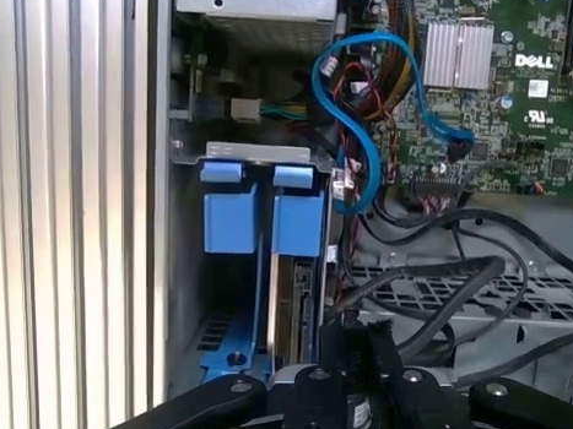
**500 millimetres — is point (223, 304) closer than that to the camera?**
Yes.

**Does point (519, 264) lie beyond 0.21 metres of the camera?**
Yes.

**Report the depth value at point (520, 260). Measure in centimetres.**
Its depth is about 35.8 centimetres.

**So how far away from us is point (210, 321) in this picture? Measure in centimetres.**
Maybe 30.7 centimetres.

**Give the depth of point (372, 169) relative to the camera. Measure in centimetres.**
It's 23.8 centimetres away.

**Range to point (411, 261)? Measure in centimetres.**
Estimated at 36.3 centimetres.

